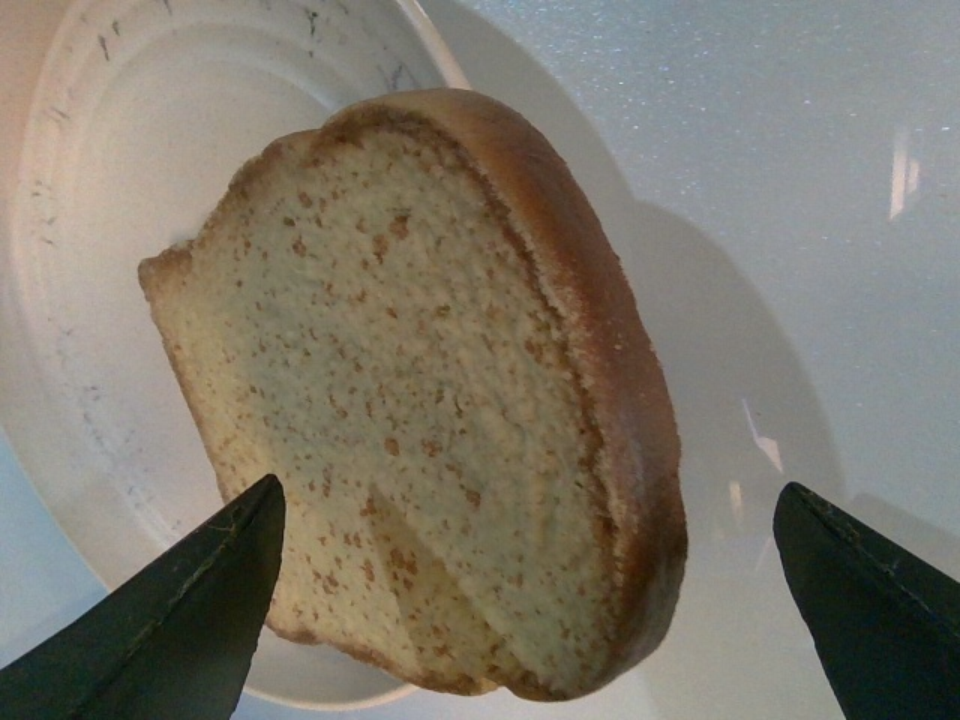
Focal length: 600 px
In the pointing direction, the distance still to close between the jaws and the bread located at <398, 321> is 1.4 centimeters.
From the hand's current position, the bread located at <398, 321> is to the left.
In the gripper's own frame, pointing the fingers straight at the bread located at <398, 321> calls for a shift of 2.1 centimeters left and 2.7 centimeters up.
